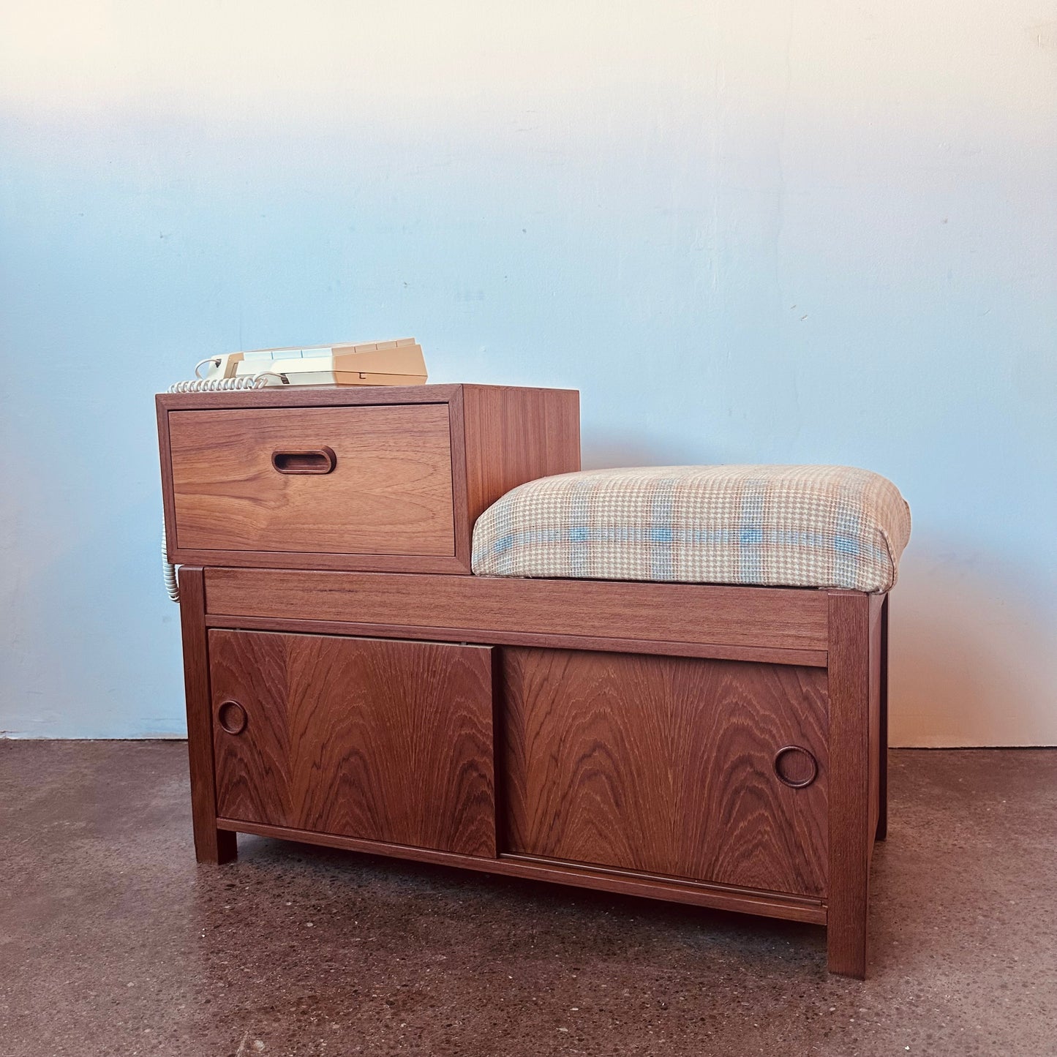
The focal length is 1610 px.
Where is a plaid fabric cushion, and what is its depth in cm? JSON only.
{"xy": [701, 527], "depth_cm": 177.8}
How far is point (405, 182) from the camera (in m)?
2.588
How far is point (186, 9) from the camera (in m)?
2.615
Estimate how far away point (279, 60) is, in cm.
259.6
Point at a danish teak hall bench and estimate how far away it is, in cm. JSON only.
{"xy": [533, 649], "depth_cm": 189.3}
